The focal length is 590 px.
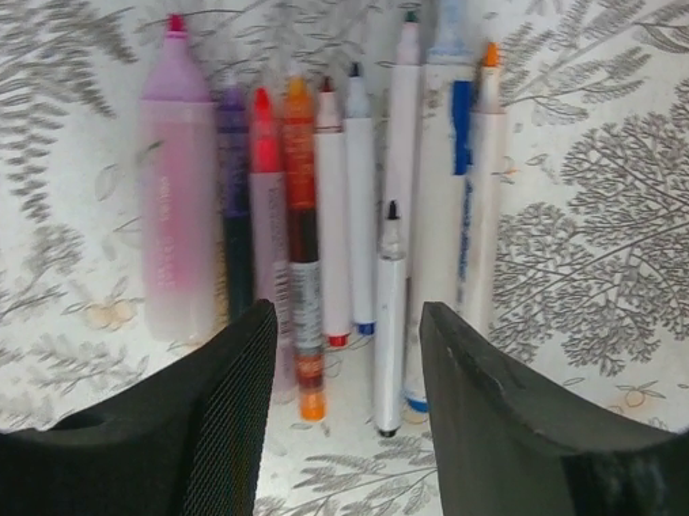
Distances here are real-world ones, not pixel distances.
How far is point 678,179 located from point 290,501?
17.9 centimetres

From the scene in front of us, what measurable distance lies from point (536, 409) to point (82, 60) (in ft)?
0.566

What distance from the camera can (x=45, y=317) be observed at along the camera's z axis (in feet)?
0.693

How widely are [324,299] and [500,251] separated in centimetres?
6.1

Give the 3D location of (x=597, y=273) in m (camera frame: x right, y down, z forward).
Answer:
(0.084, 0.005, 0.194)

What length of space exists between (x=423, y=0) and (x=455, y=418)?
128mm

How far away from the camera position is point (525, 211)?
19.0 cm

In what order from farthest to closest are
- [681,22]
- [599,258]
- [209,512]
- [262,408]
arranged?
[599,258], [681,22], [262,408], [209,512]

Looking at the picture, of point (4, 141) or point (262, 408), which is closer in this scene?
point (262, 408)

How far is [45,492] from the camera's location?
0.149 feet

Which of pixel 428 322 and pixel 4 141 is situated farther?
pixel 4 141

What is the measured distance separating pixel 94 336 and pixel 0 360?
3.9 centimetres

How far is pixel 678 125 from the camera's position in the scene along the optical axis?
0.586 feet

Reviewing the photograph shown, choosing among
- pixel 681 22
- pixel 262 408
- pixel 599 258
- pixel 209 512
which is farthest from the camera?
pixel 599 258

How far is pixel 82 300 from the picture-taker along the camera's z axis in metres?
0.209

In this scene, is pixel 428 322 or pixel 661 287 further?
pixel 661 287

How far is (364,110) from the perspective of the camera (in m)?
0.183

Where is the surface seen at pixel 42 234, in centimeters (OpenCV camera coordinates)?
(-10.4, -0.8, 20.3)

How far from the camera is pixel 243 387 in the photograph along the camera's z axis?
0.346ft

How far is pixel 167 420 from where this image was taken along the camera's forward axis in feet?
0.248

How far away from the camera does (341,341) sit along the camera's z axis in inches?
7.89

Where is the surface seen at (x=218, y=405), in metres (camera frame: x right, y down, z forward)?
(-0.019, 0.022, 0.088)

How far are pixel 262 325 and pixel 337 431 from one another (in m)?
0.104
